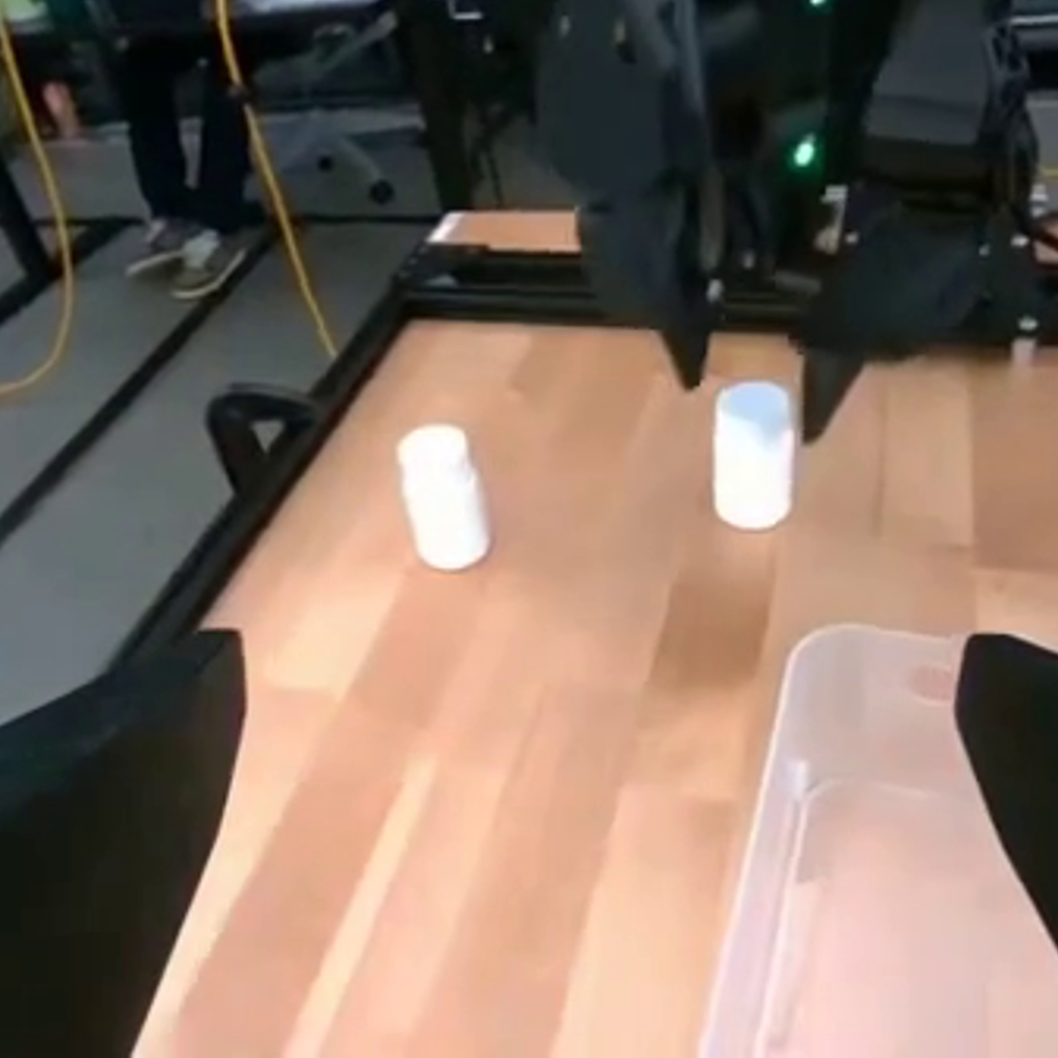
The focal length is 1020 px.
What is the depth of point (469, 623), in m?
0.522
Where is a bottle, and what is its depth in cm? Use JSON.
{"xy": [434, 459], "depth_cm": 51.7}
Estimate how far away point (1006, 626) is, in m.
0.466
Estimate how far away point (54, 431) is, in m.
2.482
